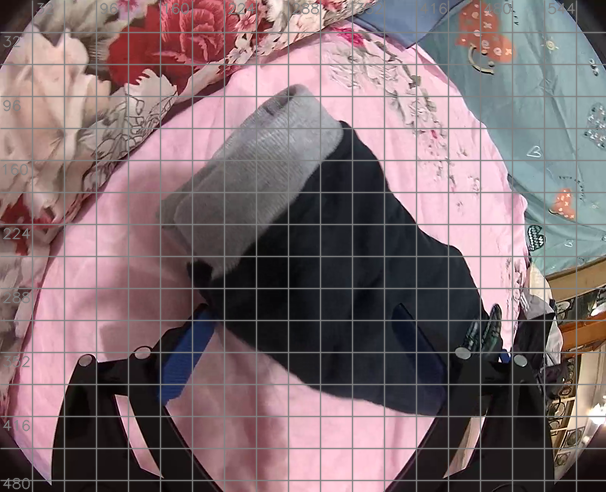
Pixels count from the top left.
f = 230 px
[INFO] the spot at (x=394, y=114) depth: 25 centimeters
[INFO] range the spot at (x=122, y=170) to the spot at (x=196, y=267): 7 centimeters
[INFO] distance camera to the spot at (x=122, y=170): 10 centimeters
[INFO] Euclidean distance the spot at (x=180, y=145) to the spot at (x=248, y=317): 11 centimeters
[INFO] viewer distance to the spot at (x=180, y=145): 12 centimeters
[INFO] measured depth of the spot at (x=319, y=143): 10 centimeters
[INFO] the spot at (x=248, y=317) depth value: 10 centimeters
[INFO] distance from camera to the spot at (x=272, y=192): 10 centimeters
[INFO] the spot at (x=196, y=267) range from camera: 10 centimeters
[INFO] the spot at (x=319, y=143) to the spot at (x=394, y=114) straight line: 21 centimeters
